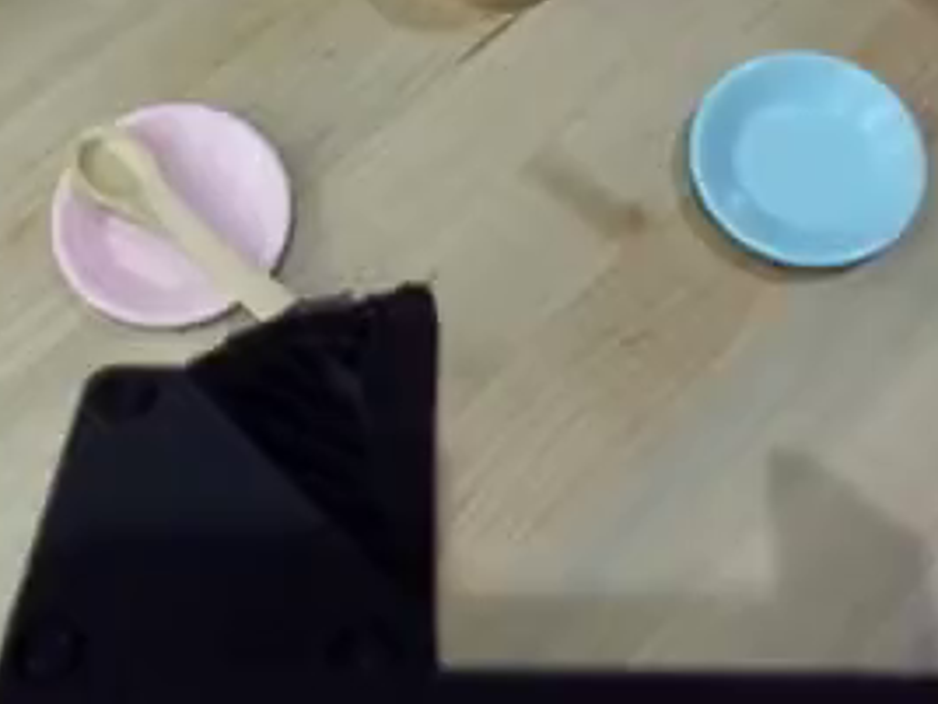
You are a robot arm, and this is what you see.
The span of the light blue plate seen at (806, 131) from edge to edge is 0.078 m.
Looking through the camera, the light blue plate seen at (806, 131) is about 0.440 m away.
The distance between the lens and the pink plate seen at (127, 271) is 0.420 m.
